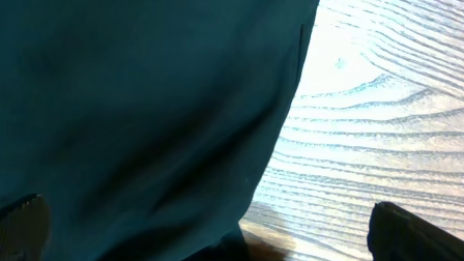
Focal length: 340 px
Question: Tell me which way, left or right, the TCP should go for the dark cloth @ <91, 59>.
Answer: left

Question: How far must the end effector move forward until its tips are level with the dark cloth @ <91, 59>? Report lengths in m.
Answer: 0.112

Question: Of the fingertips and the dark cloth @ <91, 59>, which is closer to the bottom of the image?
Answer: the fingertips

